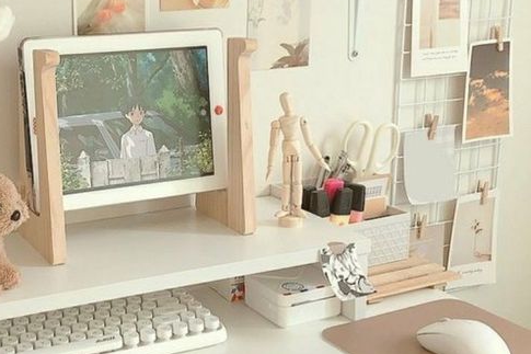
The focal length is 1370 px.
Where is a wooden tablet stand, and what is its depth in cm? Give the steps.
Location: (206, 202)
Opposite edges: (24, 173), (252, 138)
Size in pixels = √((252 - 24)² + (173 - 138)²) = 231 px
Actual size ≈ 25.0 cm
Distance = focal length × actual size / size in pixels = 1370 × 25.0 / 231 = 148.3 cm
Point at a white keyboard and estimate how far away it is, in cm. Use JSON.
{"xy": [74, 340], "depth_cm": 142.2}
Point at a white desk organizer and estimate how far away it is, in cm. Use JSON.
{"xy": [90, 276], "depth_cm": 140.4}
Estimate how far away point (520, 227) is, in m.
1.905
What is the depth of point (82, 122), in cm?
148.9
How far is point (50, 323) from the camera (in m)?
1.454
